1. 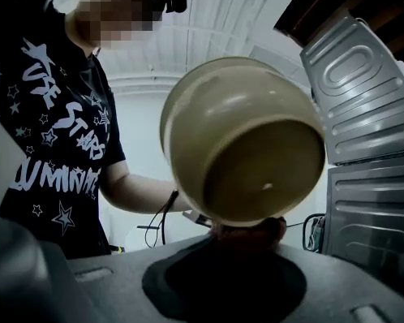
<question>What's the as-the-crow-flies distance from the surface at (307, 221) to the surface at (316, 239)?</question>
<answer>29 cm.</answer>
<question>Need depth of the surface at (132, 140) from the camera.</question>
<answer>183 cm.</answer>
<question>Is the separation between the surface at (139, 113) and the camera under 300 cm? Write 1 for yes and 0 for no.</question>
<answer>1</answer>
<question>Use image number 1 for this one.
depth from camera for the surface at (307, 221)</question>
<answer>99 cm.</answer>
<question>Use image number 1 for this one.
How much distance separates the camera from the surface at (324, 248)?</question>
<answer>33 cm.</answer>
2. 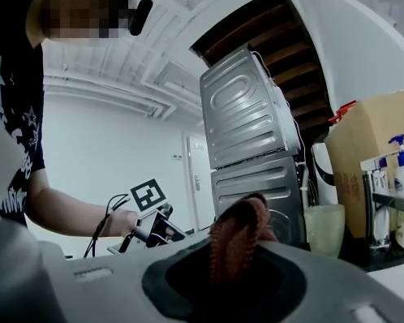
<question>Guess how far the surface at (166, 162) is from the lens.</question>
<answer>227 cm.</answer>
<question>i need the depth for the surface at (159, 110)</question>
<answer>219 cm.</answer>
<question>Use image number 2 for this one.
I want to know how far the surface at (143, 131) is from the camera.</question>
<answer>214 cm.</answer>
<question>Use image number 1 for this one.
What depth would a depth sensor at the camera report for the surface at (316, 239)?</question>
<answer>73 cm.</answer>
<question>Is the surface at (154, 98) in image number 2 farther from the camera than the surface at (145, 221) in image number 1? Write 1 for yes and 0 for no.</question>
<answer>1</answer>
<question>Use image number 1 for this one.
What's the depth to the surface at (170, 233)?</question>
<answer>168 cm.</answer>
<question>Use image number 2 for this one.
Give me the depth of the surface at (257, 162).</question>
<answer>56 cm.</answer>
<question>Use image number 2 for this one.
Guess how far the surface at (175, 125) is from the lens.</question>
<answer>262 cm.</answer>
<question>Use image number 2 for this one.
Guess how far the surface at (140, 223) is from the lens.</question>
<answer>19 cm.</answer>
